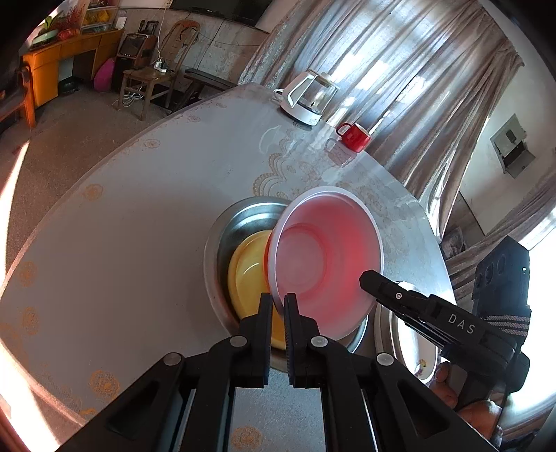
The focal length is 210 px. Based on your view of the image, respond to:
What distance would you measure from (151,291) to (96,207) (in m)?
0.116

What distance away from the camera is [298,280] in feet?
0.637

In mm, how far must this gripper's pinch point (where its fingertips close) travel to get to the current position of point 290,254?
65

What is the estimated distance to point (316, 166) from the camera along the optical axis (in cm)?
45.5

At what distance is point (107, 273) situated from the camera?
14.8 cm

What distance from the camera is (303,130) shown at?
556 millimetres

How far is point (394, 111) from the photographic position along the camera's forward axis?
1369mm

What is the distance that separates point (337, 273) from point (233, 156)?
9.69 inches

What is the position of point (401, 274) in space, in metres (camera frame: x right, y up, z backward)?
(0.271, -0.069, -0.402)

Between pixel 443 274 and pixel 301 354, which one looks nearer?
pixel 301 354

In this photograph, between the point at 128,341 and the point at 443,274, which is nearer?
the point at 128,341

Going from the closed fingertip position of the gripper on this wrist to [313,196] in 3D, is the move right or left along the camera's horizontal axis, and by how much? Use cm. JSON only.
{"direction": "right", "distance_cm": 2.9}

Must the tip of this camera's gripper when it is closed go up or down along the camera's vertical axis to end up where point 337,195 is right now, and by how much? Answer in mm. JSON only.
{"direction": "up", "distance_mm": 74}

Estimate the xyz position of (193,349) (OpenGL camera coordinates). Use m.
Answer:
(-0.071, -0.091, -0.157)

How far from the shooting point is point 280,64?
132.0cm

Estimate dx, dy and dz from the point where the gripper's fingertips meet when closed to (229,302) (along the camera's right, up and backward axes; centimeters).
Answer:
(-3.4, -0.9, -1.8)

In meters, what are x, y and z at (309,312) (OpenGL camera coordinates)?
(0.029, -0.061, -0.179)

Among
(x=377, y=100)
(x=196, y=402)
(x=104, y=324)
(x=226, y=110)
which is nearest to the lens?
(x=196, y=402)

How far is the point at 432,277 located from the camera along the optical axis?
0.511 meters

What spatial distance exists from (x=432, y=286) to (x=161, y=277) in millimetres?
629

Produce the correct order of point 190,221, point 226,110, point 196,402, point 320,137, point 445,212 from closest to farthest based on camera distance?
point 196,402 → point 190,221 → point 226,110 → point 320,137 → point 445,212

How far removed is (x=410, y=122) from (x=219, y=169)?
1.882 m

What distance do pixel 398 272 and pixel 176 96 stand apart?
2.311 meters

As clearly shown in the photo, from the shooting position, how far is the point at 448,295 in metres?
0.531

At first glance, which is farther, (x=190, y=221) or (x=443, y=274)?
(x=443, y=274)

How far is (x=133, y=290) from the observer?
0.155 metres

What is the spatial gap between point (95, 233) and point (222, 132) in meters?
0.286
